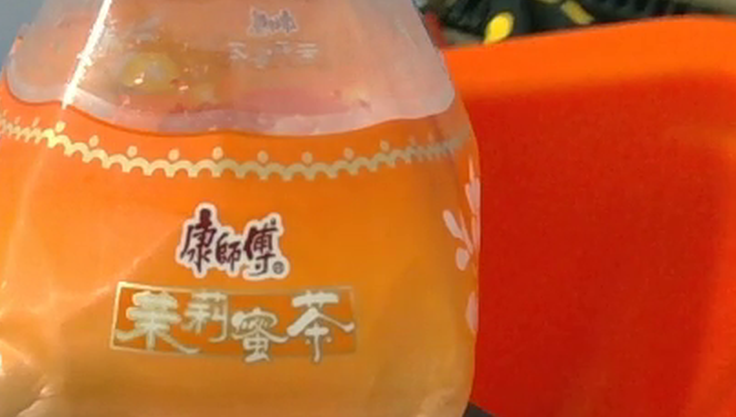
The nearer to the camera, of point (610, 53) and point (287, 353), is point (287, 353).
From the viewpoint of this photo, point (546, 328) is 279 millimeters away.
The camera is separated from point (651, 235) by 241 millimeters.
